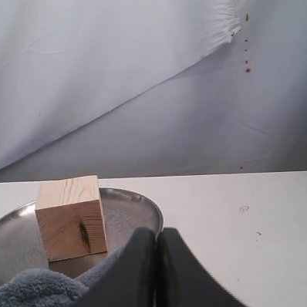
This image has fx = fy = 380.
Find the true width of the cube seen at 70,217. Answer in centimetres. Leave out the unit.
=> 8.0
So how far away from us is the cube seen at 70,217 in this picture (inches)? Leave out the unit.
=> 19.1
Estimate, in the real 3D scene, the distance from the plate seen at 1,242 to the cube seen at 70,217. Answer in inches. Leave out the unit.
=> 5.6
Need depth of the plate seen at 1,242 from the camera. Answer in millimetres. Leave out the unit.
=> 555
